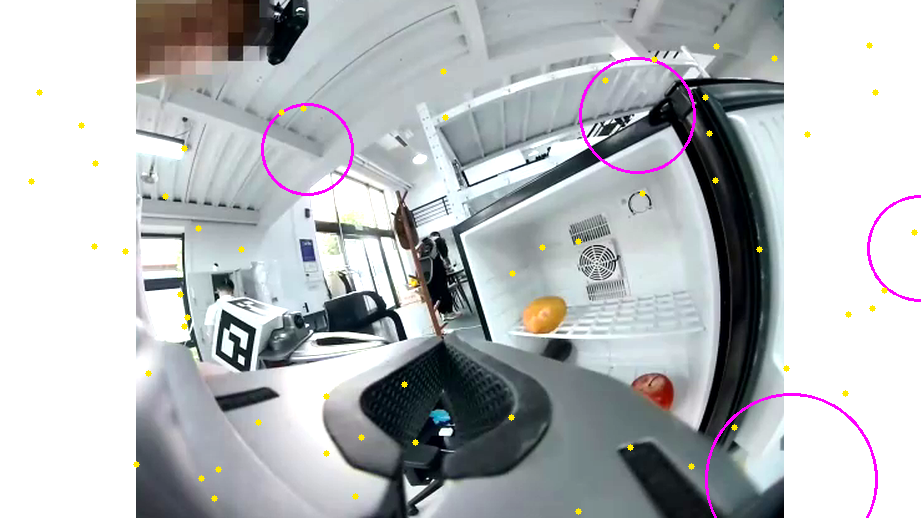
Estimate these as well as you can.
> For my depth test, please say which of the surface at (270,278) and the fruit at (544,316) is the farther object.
The surface at (270,278)
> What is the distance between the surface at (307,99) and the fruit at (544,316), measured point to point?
2171 millimeters
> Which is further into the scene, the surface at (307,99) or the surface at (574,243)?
The surface at (307,99)
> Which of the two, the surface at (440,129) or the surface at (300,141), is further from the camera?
The surface at (300,141)
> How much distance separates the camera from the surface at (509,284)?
442 millimeters
